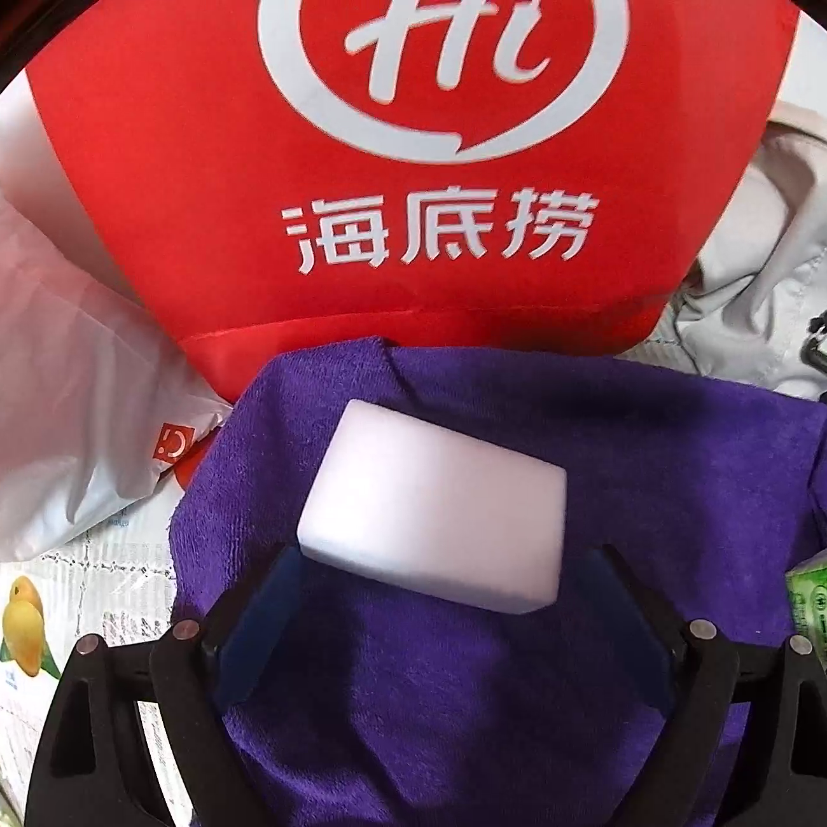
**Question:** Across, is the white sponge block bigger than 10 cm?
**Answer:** nope

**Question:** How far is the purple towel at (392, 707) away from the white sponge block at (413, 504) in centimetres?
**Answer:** 8.1

